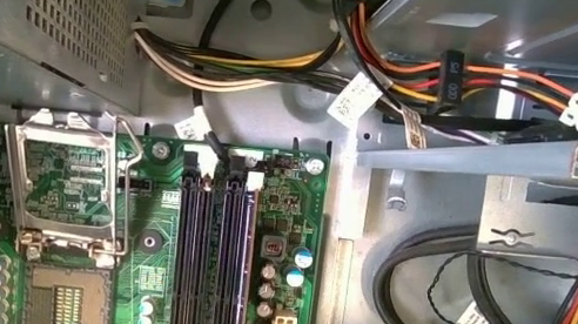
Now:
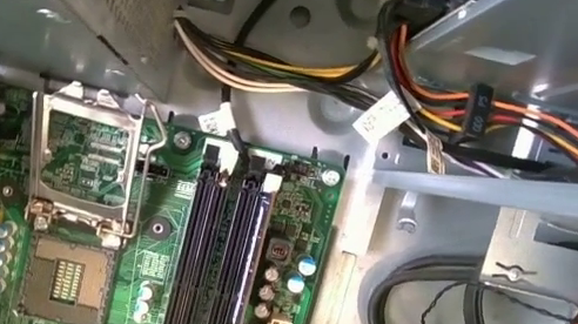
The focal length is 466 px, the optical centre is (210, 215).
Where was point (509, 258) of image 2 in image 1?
[504, 223]
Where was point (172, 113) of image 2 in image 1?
[147, 125]
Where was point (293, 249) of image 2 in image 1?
[287, 243]
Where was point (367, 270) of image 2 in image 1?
[366, 253]
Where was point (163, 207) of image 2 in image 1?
[152, 219]
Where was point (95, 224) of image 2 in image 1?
[86, 246]
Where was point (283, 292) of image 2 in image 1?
[284, 288]
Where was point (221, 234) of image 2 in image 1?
[213, 238]
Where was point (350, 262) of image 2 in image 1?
[348, 248]
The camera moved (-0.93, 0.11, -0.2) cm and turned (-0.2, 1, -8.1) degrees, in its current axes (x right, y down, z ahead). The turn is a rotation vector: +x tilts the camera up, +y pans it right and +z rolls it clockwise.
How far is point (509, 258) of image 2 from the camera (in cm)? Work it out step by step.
Same point in image 1: (504, 223)
Lens distortion: small
Corrected for the turn = (504, 223) rotated by (0.2, -1, 8.1) degrees = (489, 262)
Parallax in x = 489 - 509 = -20 px
Pixels from centre = 489 - 210 = 279 px
Depth = (focal length * move right - pixels from centre * move ahead) / parallax = (466 * (-0.93) - 279 * (-0.2)) / (-20) = (-433.38 - (-55.8)) / (-20) = -377.58 / (-20) = 18.9 cm
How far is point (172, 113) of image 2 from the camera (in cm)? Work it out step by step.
Same point in image 1: (147, 125)
Lens distortion: small
Corrected for the turn = (147, 125) rotated by (0.2, -1, 8.1) degrees = (152, 115)
Parallax in x = 152 - 172 = -20 px
Pixels from centre = 152 - 210 = -58 px
Depth = (focal length * move right - pixels from centre * move ahead) / parallax = (466 * (-0.93) - (-58) * (-0.2)) / (-20) = (-433.38 - 11.6) / (-20) = -444.98 / (-20) = 22.2 cm
